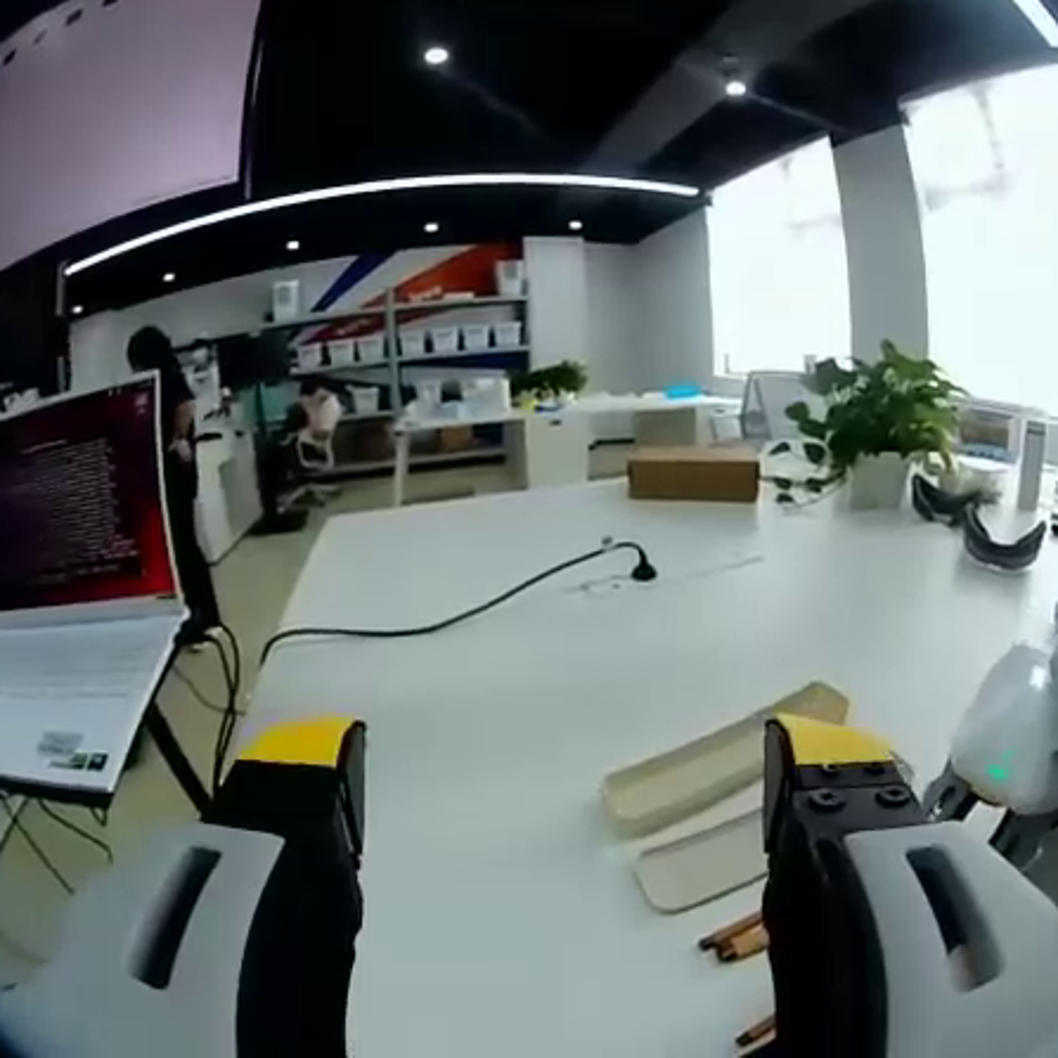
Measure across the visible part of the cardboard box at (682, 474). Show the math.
Real size ≈ 29.7 cm
Opposite edges: (628, 474), (758, 474)
Size in pixels = 758 - 628 = 130 px
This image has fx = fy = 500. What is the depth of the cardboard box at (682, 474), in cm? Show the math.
Distance from the camera = focal length × real size / size in pixels = 500 × 29.7 / 130 = 114.2 cm
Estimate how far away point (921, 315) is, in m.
2.470
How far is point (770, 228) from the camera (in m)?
3.781
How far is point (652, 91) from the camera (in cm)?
271.4
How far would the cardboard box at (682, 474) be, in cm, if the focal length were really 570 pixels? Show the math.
Distance from the camera = focal length × real size / size in pixels = 570 × 29.7 / 130 = 130.2 cm
